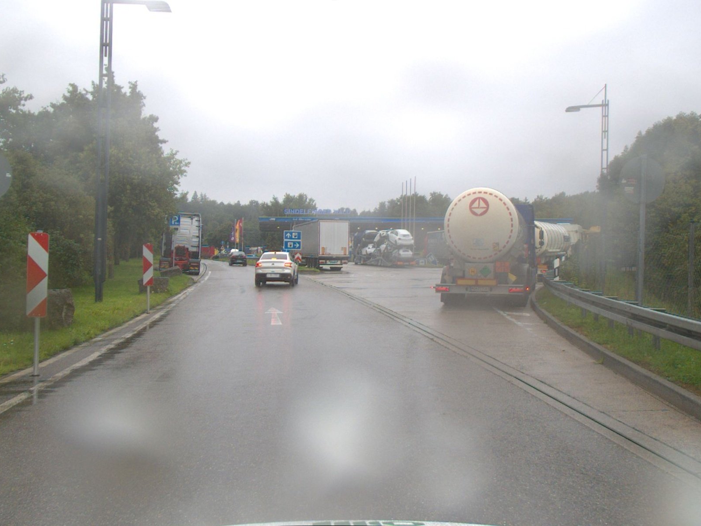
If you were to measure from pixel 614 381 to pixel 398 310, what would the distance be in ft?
37.0

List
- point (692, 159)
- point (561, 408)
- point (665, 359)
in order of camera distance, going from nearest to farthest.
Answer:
point (561, 408) < point (665, 359) < point (692, 159)

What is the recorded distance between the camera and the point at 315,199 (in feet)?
188

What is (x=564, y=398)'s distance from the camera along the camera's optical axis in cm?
771

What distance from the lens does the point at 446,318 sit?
16.8m

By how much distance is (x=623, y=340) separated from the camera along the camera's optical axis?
1093cm

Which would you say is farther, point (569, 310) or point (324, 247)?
point (324, 247)

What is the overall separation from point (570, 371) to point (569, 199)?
9.91 metres

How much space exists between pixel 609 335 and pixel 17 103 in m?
11.3

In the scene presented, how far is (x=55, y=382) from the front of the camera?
28.3ft

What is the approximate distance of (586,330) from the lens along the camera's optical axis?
1288 cm

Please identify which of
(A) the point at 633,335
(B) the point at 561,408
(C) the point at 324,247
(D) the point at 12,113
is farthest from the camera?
(C) the point at 324,247

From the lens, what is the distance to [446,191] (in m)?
20.1

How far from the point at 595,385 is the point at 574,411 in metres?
1.47

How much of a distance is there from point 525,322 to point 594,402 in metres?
8.63

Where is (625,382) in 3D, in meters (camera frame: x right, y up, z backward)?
(3.29, -1.36, -8.56)

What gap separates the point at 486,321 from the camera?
16.2 meters

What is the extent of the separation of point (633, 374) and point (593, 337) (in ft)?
9.14

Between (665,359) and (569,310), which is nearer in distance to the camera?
(665,359)

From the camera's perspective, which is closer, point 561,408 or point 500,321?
point 561,408

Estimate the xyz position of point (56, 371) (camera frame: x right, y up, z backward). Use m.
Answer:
(-3.63, -1.27, -8.64)

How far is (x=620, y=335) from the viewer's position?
11.4 metres

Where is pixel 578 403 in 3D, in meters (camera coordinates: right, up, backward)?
(2.36, -1.39, -7.40)
